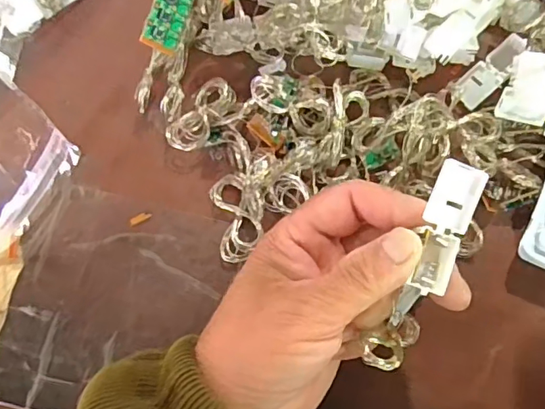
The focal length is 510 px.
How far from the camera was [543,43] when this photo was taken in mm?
309

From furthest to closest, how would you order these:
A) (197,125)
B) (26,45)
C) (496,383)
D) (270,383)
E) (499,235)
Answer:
(26,45)
(197,125)
(499,235)
(496,383)
(270,383)

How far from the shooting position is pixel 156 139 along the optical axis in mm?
317

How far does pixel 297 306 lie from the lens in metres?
0.196

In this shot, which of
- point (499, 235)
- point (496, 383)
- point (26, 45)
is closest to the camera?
point (496, 383)

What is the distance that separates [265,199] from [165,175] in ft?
0.204

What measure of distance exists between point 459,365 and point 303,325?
11.5cm

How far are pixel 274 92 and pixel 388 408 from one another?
18.0 cm

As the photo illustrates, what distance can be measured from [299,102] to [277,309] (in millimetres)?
133

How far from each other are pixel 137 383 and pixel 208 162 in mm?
133

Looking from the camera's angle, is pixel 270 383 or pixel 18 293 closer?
pixel 270 383

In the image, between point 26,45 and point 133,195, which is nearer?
point 133,195

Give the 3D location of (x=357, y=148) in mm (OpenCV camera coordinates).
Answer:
(51, -32, 295)

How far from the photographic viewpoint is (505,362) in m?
0.256

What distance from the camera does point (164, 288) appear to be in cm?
28.7

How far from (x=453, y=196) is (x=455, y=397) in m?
0.115

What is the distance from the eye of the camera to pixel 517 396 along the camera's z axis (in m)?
0.251

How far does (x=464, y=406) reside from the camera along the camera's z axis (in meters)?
0.252

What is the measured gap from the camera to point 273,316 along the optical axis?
199 mm

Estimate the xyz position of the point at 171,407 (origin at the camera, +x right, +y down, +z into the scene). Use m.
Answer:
(-0.039, 0.080, 0.204)

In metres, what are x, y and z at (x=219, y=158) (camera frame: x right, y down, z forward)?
(-0.029, -0.026, 0.303)

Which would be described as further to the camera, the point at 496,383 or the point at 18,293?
the point at 18,293

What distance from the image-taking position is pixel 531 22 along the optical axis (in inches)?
12.17
